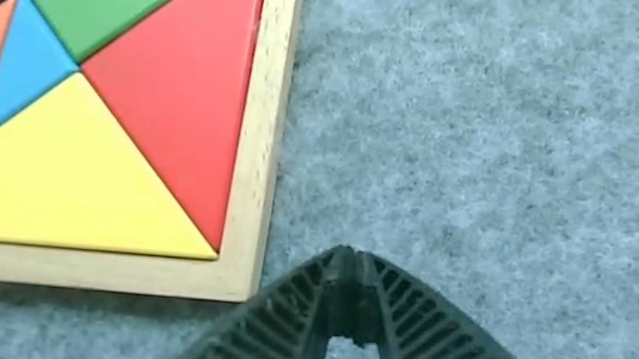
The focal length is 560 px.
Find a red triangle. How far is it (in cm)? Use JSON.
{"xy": [171, 78], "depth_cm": 15.6}
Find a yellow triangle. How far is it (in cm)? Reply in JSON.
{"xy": [64, 178], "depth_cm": 14.8}
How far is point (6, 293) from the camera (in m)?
0.149
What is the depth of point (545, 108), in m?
0.159
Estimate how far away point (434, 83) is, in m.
0.162
